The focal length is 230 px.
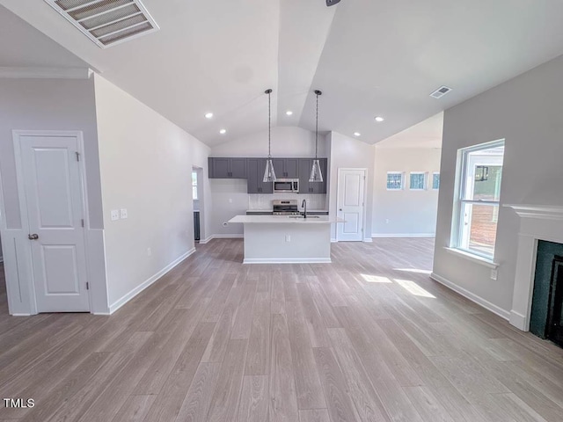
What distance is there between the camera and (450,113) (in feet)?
11.4

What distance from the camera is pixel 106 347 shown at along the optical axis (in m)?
2.11

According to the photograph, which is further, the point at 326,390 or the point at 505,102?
the point at 505,102

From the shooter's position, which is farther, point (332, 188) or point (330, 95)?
point (332, 188)

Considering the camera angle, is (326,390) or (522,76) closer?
(326,390)

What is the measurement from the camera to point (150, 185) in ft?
11.6

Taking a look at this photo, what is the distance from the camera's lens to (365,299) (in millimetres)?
3080

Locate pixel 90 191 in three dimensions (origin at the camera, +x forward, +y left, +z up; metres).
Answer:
(2.52, 2.08, 0.22)

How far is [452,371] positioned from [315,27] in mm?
3504

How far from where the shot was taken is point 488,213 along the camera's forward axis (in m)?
3.01

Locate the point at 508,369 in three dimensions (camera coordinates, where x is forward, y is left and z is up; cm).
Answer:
(186, -182, -127)

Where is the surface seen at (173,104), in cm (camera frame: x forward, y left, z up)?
(357, 166, 165)

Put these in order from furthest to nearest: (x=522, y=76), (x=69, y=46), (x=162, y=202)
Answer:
(x=162, y=202) → (x=522, y=76) → (x=69, y=46)

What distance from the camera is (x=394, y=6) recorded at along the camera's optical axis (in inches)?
81.1

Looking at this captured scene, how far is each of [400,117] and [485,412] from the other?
423 cm

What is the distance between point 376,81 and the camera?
10.9 feet

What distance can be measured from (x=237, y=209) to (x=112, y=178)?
14.3 feet

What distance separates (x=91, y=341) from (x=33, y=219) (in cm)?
149

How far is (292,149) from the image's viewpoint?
22.4ft

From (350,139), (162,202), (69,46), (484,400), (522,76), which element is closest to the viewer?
(484,400)

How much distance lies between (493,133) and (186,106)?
4275 mm

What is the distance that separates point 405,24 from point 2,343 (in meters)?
4.84

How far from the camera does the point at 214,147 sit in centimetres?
676
